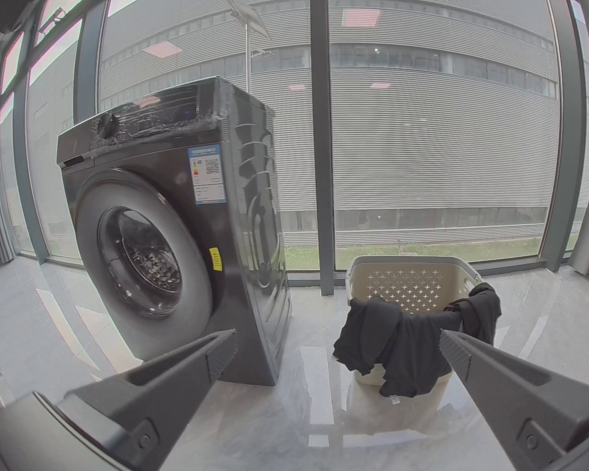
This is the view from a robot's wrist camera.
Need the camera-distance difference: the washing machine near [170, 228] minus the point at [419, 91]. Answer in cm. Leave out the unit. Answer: -35.5
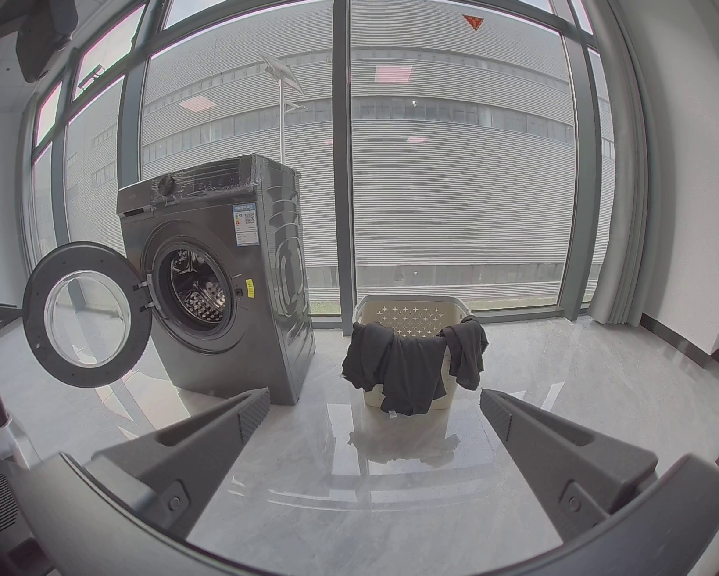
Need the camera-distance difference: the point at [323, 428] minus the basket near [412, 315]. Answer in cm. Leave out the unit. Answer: -17.4
